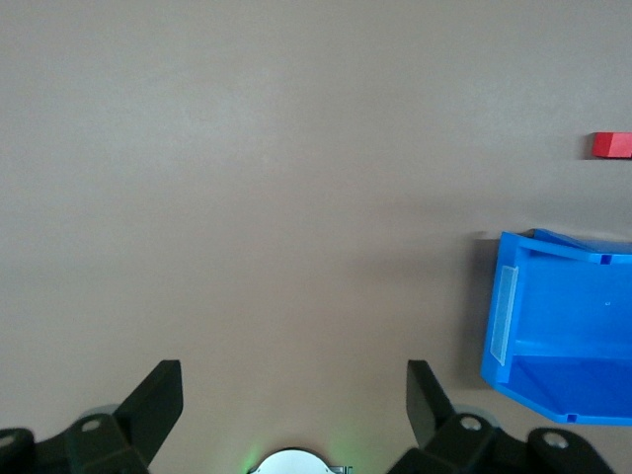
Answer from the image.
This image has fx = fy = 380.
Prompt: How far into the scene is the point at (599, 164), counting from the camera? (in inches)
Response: roughly 22.5 in

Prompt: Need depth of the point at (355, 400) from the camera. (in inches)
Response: roughly 26.4 in

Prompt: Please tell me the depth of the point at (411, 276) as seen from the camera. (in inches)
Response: roughly 24.3 in

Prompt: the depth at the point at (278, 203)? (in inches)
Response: roughly 23.4 in

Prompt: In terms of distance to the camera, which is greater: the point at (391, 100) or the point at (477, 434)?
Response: the point at (391, 100)

